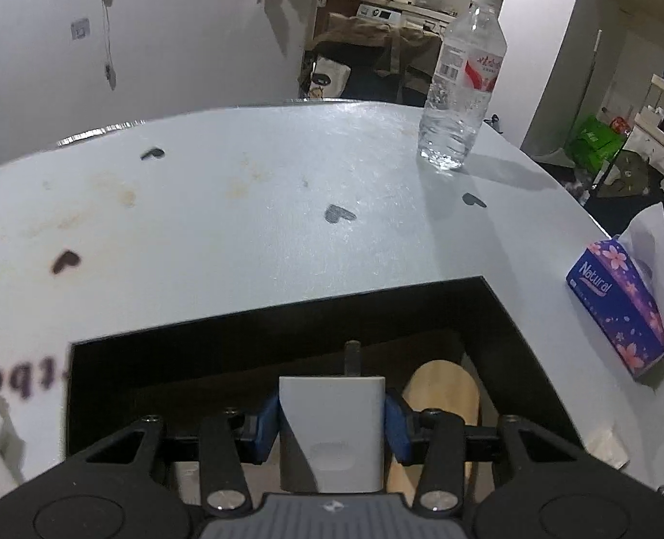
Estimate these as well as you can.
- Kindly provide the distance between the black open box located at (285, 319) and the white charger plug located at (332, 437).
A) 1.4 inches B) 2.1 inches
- B
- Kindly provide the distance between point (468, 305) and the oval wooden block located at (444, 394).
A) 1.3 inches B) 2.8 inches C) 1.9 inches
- C
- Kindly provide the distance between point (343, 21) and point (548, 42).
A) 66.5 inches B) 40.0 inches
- B
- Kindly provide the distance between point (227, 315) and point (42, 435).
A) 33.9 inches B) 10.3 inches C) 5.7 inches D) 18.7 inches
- C
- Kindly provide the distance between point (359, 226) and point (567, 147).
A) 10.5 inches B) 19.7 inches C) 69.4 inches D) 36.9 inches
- C
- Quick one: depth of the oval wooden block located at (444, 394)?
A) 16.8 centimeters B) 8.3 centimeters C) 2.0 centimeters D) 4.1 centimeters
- A
